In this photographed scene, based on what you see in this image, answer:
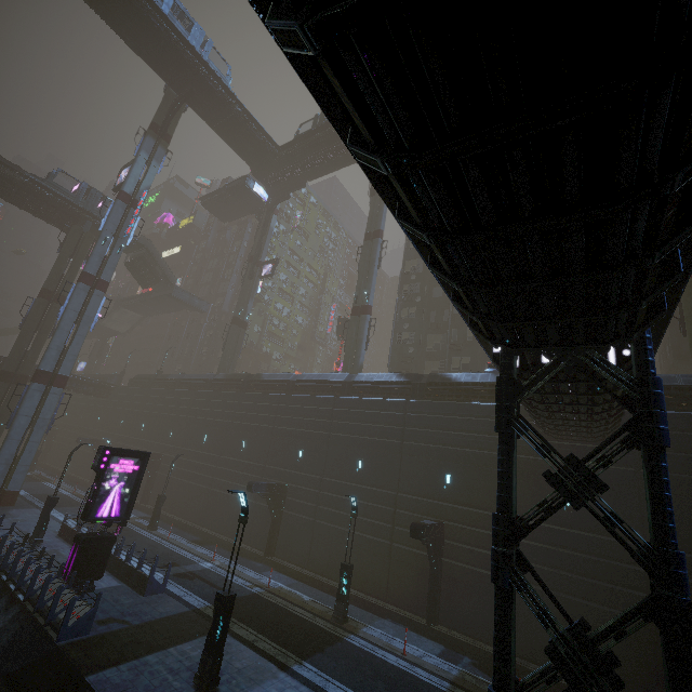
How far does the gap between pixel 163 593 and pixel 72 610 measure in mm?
4540

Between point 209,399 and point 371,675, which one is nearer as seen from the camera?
point 371,675

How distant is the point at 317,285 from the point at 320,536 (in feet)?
193

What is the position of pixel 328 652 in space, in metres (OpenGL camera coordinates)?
(-0.71, -12.22, -13.80)

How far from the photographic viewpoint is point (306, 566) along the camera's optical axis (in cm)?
2359

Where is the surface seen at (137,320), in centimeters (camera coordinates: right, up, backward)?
(-3876, 473, -6444)

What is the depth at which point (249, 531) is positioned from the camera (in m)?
27.2

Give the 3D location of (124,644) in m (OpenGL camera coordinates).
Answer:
(-7.71, -10.43, -12.07)

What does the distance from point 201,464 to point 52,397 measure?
13221 mm

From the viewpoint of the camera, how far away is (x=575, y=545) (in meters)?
16.4

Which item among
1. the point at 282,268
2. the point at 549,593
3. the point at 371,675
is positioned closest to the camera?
the point at 549,593

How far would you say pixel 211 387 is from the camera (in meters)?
37.1

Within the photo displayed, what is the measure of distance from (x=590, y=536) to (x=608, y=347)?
14.3m

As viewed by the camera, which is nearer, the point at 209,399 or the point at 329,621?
the point at 329,621

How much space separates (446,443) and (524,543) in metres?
6.19

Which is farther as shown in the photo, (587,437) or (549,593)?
(587,437)

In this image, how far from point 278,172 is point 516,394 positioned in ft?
148

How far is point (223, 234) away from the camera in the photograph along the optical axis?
68125 millimetres

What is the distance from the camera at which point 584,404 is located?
10.8m

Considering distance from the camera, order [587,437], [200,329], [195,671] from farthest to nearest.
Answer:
[200,329] → [587,437] → [195,671]

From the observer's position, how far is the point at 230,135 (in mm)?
40969

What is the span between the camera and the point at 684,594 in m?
5.52

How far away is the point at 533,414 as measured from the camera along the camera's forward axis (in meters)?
14.0
